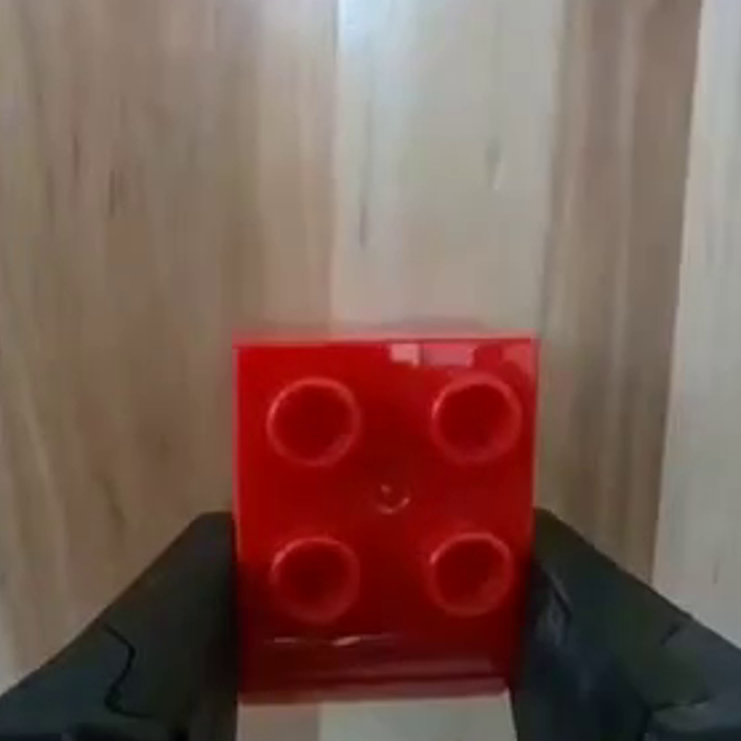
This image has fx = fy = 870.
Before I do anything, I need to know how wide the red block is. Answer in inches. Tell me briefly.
Width-wise, the red block comes in at 1.2 inches.
